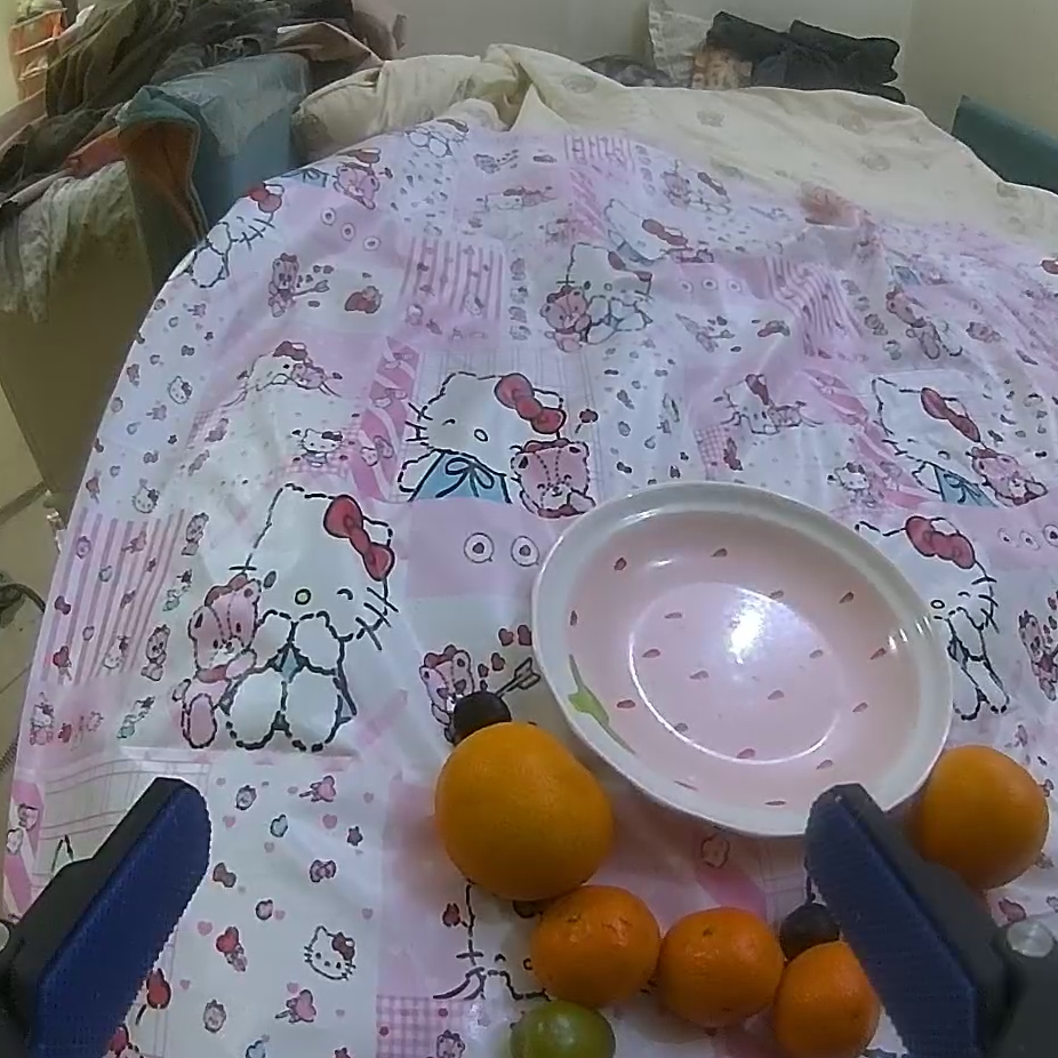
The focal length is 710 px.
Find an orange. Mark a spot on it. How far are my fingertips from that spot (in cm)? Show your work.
Where the fingertips would meet: pixel (505, 769), depth ~ 13.1 cm
Orange: pixel (523, 819), depth ~ 21.3 cm
Ahead = object depth - fingertip depth = 21.3 - 13.1 = 8.2 cm
Right of the fingertips ~ 0.6 cm
Down from the fingertips ~ 3.9 cm
Total distance = sqrt(ahead**2 + right**2 + down**2) = sqrt(8.2**2 + 0.6**2 + 3.9**2) = 9.1 cm
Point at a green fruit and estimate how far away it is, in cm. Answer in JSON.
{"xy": [561, 1046], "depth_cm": 17.9}
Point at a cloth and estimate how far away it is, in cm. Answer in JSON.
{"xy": [454, 313], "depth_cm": 49.8}
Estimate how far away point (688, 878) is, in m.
0.24
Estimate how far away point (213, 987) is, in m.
0.19
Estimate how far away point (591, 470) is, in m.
0.39
